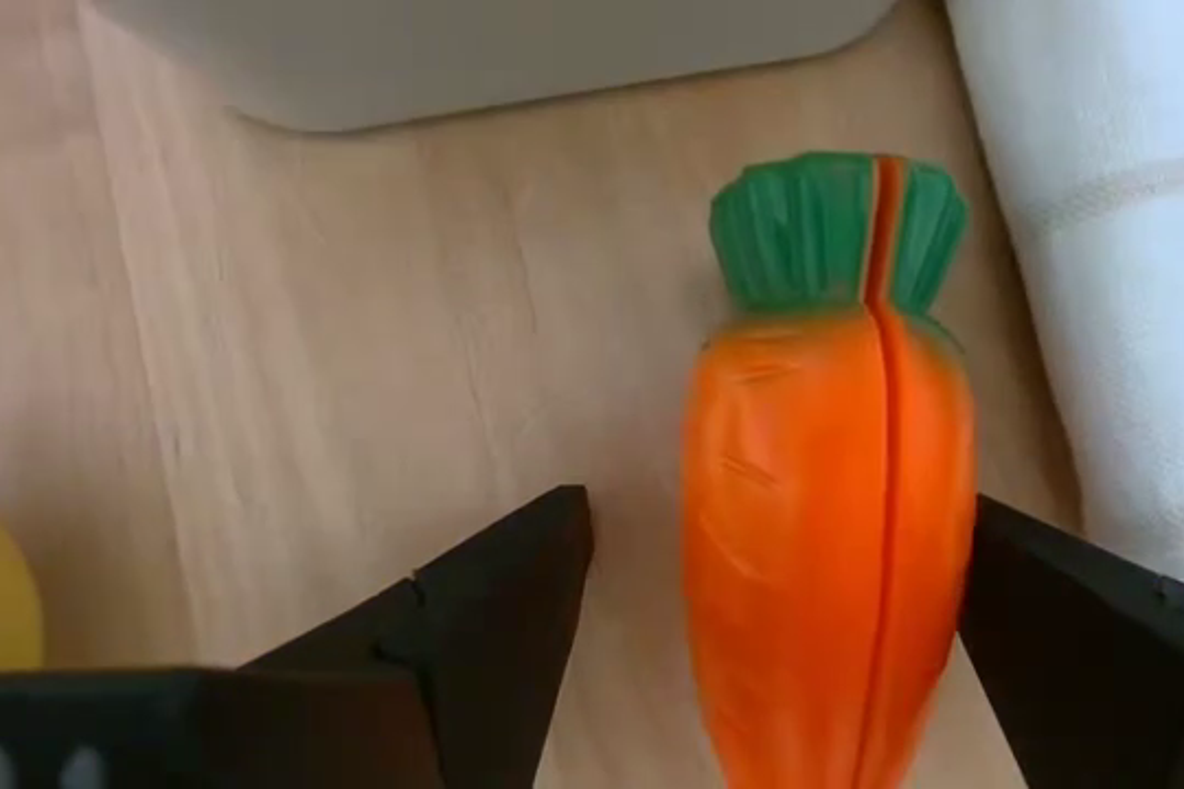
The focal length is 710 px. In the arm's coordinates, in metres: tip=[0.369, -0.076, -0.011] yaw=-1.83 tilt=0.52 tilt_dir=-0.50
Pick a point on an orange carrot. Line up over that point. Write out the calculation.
Orange carrot: pixel (825, 527)
Where the gripper would land: (764, 526)
Offset right in the image ≈ -0.002 m
Offset up in the image ≈ 0.000 m
Image right, in the arm's axes = (cos(yaw), sin(yaw)) = (cos(-1.83), sin(-1.83)) = (-0.256, -0.967)
Image up, in the arm's axes = (-sin(yaw), cos(yaw)) = (0.967, -0.256)
Move = offset right × image right + offset up × image up = -0.002 × (-0.256, -0.967) + 0.000 × (0.967, -0.256) = (0.001, 0.002) m
New position = tip + move = (0.369, -0.076) + (0.001, 0.002) = (0.370, -0.074) m
Length of the move = √(0.001² + 0.002²) = 0.002 m
Lined up already (within 0.02 m)? 0.002 < 0.02, so yes
